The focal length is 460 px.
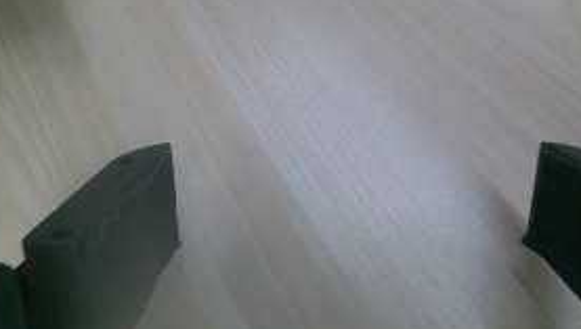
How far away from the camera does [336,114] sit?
0.128 meters

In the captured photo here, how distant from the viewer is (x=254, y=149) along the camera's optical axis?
0.127 metres

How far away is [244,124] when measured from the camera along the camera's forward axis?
0.130 meters

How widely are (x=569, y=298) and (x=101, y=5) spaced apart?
0.539ft

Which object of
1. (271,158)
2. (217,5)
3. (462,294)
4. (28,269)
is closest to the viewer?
(28,269)

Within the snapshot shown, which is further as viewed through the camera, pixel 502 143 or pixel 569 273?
pixel 502 143

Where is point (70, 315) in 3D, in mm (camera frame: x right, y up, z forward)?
(-30, -21, 65)

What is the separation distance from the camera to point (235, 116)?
13.2 cm

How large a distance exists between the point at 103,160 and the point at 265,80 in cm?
5.2

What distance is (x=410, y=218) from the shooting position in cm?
11.3

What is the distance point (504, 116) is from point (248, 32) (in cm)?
8.1

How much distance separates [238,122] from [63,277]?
75mm

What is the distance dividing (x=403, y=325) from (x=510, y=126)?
0.059 metres

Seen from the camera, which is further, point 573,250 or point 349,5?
point 349,5

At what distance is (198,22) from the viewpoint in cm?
14.9

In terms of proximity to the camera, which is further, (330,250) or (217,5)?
(217,5)

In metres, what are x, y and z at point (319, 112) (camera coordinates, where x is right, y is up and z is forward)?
(0.008, 0.015, 0.129)

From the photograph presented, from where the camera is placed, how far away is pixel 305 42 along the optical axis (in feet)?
0.458

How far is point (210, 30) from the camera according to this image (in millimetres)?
147

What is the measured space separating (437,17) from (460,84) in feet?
0.083

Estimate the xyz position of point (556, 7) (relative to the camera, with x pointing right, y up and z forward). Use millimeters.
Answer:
(81, 48, 132)

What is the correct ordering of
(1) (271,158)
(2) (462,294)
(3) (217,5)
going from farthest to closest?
(3) (217,5) → (1) (271,158) → (2) (462,294)

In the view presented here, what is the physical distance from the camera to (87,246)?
6.3 cm
